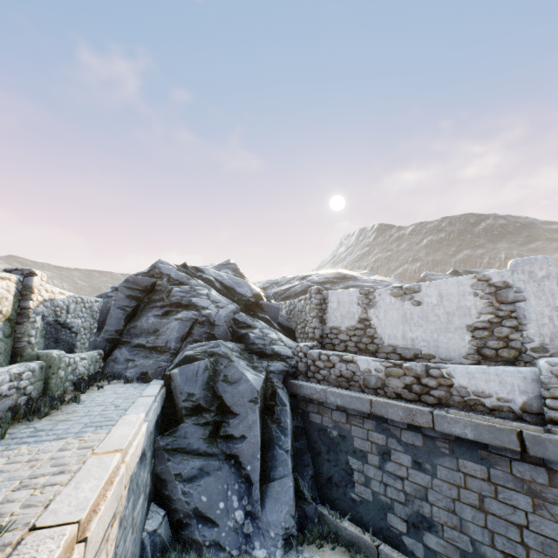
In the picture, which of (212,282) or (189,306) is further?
(212,282)

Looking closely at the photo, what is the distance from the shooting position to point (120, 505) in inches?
149

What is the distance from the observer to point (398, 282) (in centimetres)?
2423

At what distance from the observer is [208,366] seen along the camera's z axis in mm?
8273

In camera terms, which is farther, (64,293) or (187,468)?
(64,293)

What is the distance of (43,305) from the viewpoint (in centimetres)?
791

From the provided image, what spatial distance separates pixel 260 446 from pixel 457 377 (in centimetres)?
510

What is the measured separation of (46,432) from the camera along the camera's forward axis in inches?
186

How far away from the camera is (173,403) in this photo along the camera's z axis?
8133mm

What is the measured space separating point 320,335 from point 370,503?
474 cm

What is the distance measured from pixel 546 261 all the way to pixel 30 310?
1185 cm

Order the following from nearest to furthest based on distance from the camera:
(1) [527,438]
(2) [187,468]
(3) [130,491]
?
(3) [130,491] → (1) [527,438] → (2) [187,468]

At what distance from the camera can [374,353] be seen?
331 inches

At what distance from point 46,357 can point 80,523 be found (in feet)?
18.2

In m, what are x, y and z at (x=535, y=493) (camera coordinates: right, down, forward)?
(4.30, 3.60, 4.67)

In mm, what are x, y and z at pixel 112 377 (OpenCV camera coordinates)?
(-5432, 3208, 9125)

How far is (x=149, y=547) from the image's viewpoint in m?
5.70

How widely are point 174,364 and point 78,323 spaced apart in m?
3.61

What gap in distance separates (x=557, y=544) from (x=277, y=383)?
6.39m

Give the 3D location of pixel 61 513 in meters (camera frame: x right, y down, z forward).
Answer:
(-1.94, 2.10, 2.49)

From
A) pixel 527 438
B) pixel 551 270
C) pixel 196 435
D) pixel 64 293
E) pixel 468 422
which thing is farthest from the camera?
pixel 64 293

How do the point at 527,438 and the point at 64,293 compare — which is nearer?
the point at 527,438

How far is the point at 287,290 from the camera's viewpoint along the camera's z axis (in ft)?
67.4
